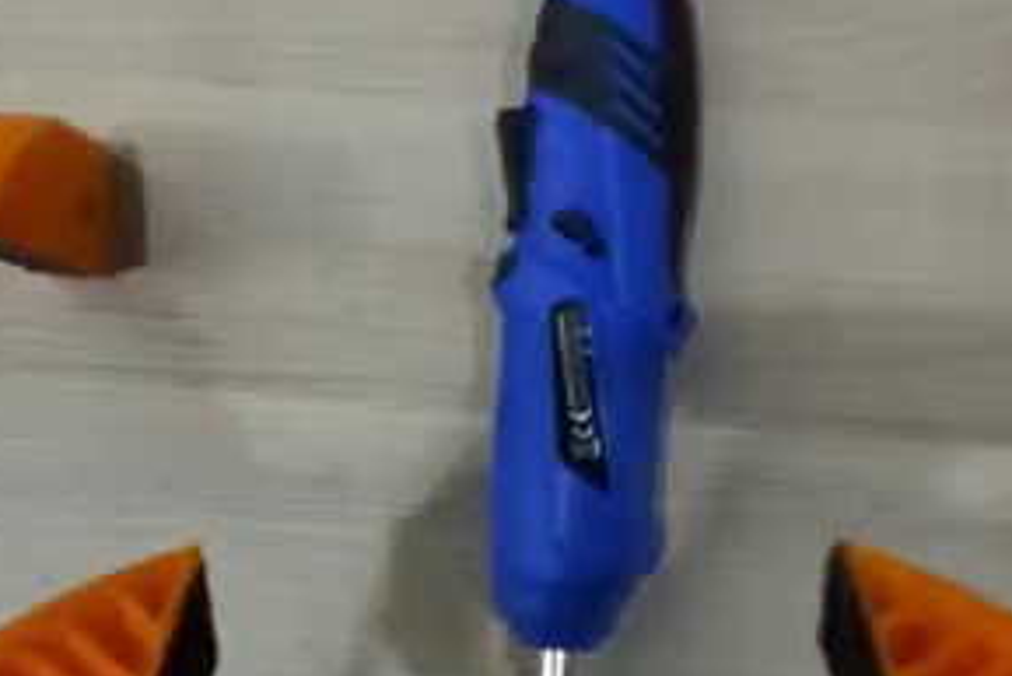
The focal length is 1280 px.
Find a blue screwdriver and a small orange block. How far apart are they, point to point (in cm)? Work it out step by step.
Blue screwdriver: at (600, 131), depth ≈ 34.1 cm
Small orange block: at (26, 187), depth ≈ 32.7 cm
Gap in the image plane ≈ 14.9 cm
Depth gap = 34.1 − 32.7 = 1.4 cm
Total distance = √(gap in the image plane² + depth gap²) = √(14.9² + 1.4²) = 15.0 cm
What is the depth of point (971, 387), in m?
0.376
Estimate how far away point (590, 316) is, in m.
0.341
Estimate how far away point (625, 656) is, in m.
0.387
